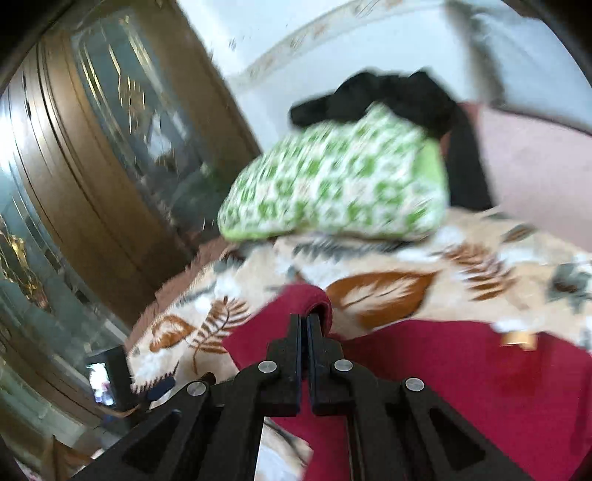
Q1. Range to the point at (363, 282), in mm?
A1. 337 mm

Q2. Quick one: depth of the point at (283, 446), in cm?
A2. 20 cm

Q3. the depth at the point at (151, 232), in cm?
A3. 80 cm

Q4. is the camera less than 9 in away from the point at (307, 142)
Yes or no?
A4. No

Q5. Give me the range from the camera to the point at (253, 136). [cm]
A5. 96 cm

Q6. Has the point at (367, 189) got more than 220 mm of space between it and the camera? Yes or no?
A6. Yes

